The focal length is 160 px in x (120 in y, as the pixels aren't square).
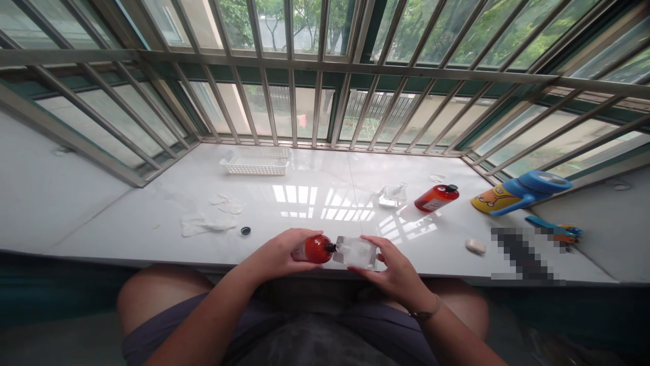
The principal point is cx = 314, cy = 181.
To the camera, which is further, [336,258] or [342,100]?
[342,100]

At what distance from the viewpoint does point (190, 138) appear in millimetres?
803

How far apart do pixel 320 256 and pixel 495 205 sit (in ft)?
2.08

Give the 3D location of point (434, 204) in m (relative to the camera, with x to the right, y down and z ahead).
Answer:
(0.383, 0.098, 0.502)

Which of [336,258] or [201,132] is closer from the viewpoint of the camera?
[336,258]

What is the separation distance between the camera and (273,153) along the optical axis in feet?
2.33

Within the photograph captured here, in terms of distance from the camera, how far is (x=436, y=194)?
49.6 centimetres

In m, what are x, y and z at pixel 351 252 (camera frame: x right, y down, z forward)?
(0.073, 0.189, 0.315)

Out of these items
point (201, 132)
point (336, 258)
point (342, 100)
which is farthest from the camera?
point (201, 132)

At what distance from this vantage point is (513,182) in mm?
481

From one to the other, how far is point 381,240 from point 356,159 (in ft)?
1.94

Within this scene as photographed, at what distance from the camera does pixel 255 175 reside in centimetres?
65.4

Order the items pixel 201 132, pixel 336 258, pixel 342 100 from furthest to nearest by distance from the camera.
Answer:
pixel 201 132, pixel 342 100, pixel 336 258

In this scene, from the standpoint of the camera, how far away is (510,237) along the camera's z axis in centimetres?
46.5

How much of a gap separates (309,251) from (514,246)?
62.2 cm

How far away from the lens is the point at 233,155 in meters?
0.69

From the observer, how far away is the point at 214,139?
32.48 inches

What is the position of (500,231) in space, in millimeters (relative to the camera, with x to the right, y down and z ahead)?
(587, 212, 495)

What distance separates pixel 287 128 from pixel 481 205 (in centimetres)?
416.7

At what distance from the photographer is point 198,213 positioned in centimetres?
50.0

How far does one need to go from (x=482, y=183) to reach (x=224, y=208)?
1098 millimetres

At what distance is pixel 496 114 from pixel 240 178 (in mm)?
1156
